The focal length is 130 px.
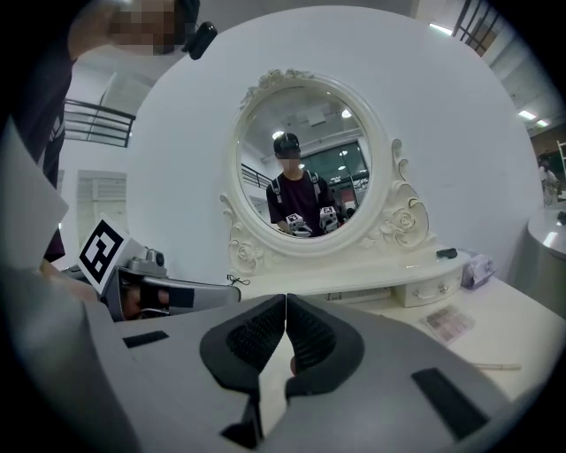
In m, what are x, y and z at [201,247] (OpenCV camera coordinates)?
(-0.425, 0.087, 0.599)

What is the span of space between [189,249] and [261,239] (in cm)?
49.8

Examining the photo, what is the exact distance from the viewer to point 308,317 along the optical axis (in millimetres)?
75

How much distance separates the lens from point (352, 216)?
14.38 inches

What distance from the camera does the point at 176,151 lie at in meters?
0.601

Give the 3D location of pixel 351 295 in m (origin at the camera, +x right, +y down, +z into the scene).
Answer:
(0.181, 0.181, 0.329)

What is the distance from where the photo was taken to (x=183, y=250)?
662mm

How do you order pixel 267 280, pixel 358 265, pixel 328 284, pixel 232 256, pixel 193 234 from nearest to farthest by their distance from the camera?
pixel 328 284, pixel 358 265, pixel 267 280, pixel 232 256, pixel 193 234

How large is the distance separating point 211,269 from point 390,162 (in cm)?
81.1

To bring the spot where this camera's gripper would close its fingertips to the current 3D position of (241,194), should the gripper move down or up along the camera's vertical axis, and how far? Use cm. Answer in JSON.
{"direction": "up", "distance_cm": 18.2}

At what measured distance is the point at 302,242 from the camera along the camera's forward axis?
396 millimetres

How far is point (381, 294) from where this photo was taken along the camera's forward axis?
0.940ft

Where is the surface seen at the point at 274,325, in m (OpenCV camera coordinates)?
(-0.009, 0.070, 0.086)

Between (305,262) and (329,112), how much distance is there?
0.513m

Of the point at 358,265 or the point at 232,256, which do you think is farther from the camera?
the point at 232,256

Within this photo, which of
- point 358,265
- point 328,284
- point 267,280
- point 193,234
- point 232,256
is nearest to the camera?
point 328,284

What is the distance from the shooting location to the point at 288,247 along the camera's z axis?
15.88 inches

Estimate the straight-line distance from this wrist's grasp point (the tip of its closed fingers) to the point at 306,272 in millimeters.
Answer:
319

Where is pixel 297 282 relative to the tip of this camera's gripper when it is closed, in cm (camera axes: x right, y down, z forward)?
(3.8, 9.4, 25.0)

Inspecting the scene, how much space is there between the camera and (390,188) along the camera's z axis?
29.9cm

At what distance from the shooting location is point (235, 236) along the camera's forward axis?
481mm

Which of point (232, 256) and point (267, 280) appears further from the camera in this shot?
point (232, 256)

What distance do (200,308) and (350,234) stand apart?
14.10 inches

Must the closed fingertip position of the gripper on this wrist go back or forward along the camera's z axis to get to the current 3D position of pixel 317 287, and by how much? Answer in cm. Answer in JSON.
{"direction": "forward", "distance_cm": 19.2}

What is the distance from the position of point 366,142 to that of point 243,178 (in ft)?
1.448

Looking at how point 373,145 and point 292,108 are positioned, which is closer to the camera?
point 373,145

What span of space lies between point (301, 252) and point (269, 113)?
530 mm
